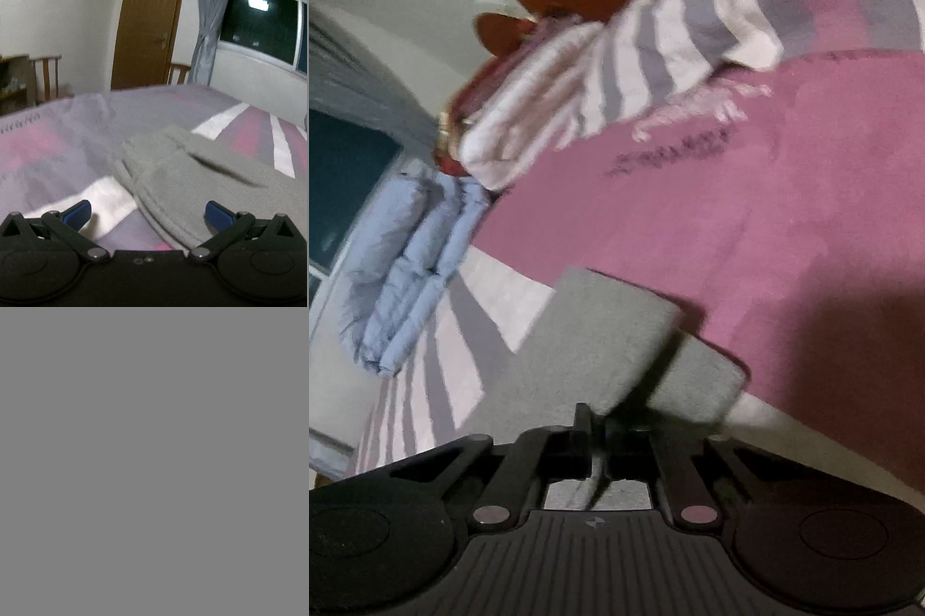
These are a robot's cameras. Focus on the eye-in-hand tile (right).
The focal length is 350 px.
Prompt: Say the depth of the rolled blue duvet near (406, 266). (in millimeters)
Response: Approximately 717 millimeters.

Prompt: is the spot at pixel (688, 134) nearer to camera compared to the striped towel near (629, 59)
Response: Yes

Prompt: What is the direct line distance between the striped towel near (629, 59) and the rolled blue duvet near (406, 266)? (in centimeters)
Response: About 65.0 centimeters.

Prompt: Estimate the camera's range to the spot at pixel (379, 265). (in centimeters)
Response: Depth: 68.1 centimeters.

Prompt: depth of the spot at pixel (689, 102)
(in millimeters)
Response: Close to 300 millimeters.

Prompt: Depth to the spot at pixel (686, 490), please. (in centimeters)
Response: It's 6.4 centimeters away.

